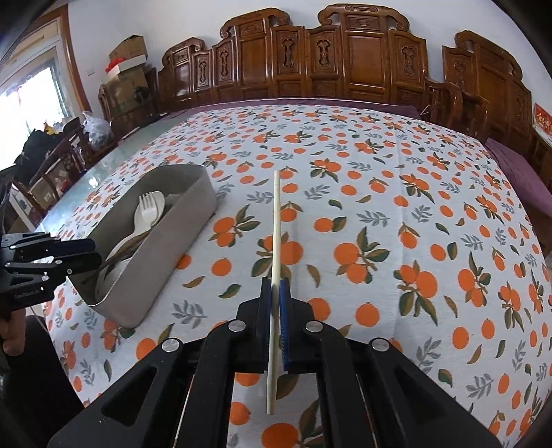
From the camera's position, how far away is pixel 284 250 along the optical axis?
209 millimetres

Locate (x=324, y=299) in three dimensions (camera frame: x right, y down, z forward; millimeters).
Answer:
(41, 56, 168)

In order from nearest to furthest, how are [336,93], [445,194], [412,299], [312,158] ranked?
[412,299], [445,194], [312,158], [336,93]

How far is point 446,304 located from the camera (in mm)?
138

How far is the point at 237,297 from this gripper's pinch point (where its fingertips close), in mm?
66

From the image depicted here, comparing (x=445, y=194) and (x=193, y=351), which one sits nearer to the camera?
(x=193, y=351)

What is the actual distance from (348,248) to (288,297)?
0.386 feet

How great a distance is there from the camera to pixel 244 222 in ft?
0.80

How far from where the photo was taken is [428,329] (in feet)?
0.42

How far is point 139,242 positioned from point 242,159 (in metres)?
0.22

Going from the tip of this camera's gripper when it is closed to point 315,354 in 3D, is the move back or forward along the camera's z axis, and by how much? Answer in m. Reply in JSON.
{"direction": "back", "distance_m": 0.060}

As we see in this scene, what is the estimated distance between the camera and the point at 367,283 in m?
0.17

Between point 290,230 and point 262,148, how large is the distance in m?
0.22

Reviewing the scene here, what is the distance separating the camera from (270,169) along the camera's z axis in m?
0.32

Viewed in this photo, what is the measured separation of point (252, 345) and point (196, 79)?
1858 millimetres

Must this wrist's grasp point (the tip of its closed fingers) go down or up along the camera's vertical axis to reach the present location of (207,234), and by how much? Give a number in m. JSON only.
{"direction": "up", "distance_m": 0.035}

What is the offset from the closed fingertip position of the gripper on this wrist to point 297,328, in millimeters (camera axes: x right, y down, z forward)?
(8, 3, -49)

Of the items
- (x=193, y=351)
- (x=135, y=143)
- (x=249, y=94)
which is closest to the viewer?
(x=193, y=351)

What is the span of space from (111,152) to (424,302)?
109.3cm

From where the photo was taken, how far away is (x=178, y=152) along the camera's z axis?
44.3 cm

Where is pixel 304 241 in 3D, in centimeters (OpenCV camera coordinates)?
(3.0, 0.9, 21.4)

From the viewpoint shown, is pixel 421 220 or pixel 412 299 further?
pixel 421 220

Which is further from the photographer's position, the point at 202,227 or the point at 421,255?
the point at 202,227

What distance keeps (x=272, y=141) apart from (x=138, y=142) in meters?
0.60

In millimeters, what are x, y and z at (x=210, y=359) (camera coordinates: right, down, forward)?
(-22, 43, 60)

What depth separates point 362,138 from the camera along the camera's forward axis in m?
0.36

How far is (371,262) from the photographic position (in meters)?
0.18
